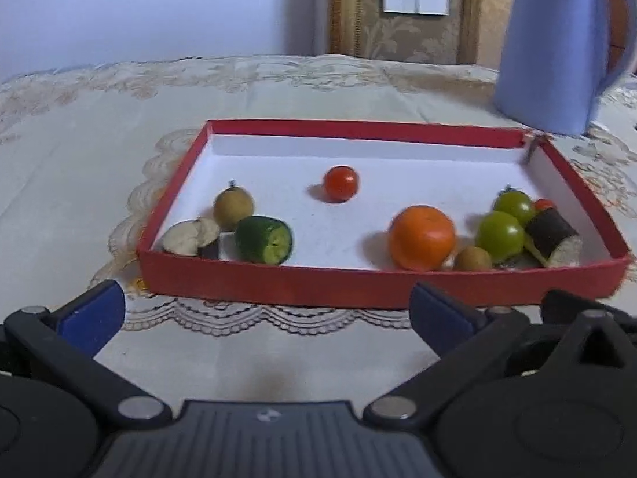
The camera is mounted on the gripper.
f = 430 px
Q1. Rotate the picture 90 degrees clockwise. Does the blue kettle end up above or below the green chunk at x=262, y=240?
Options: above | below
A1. below

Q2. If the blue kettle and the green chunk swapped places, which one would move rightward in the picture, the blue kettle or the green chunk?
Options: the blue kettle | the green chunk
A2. the green chunk

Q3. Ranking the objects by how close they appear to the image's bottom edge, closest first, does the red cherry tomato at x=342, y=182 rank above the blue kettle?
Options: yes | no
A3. yes

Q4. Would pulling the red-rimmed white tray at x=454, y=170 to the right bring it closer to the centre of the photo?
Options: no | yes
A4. no

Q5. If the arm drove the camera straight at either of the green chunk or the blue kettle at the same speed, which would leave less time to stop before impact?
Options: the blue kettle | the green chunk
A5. the green chunk

